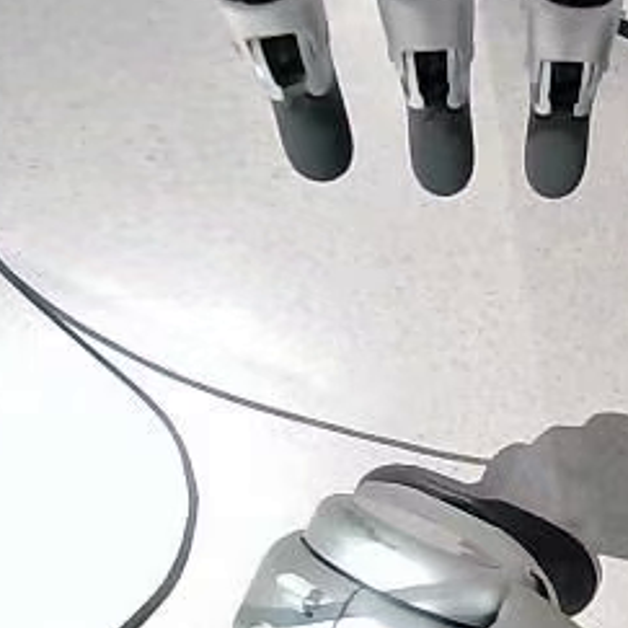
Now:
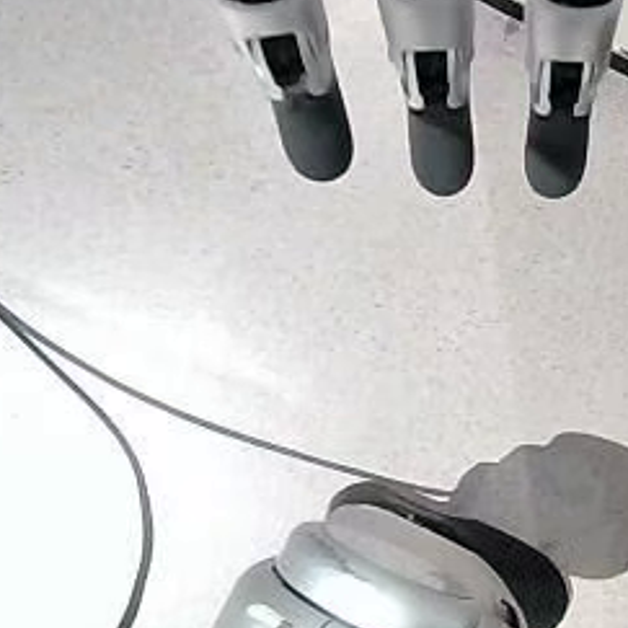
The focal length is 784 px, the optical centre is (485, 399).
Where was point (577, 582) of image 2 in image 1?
[607, 563]
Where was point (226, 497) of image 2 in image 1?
[255, 481]
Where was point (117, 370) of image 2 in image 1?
[155, 355]
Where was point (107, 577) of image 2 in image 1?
[142, 561]
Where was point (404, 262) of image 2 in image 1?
[425, 244]
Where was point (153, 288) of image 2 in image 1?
[180, 277]
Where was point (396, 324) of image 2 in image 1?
[419, 307]
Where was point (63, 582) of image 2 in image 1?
[100, 566]
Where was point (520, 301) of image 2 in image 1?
[543, 280]
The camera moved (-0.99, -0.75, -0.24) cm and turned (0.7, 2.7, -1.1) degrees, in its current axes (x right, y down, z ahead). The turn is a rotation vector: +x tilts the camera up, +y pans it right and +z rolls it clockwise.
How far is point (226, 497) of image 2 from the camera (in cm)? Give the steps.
In image 1: (255, 481)
Lens distortion: small
Corrected for the turn = (255, 481) rotated by (-0.7, -2.7, 1.1) degrees = (212, 487)
Parallax in x = 212 − 226 = -14 px
Pixels from centre = 212 − 485 = -273 px
Depth = (focal length × move right − pixels from centre × move ahead) / parallax = (784 × (-0.99) − (-273) × (-0.24)) / (-14) = (-776.16 − 65.52) / (-14) = -841.68 / (-14) = 60.1 cm
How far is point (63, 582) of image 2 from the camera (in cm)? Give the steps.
In image 1: (100, 566)
Lens distortion: too large to triangulate
Depth by eye ≈ 59.3 cm
